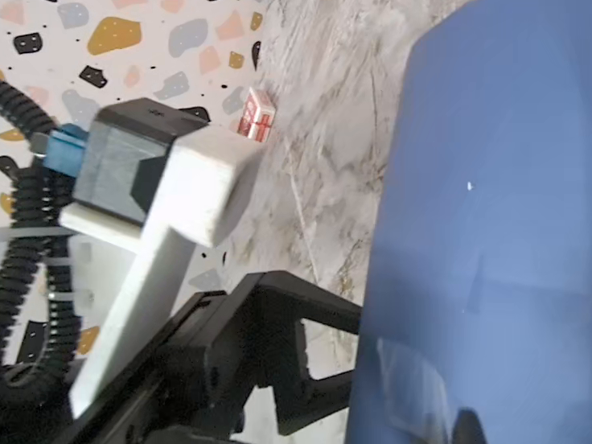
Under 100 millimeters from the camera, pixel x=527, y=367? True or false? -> False.
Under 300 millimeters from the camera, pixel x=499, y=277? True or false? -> True.
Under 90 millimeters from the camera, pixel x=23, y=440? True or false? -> False.
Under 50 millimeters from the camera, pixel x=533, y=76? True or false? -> False.
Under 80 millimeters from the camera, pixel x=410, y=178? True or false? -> False.
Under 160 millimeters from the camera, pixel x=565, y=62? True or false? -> True.
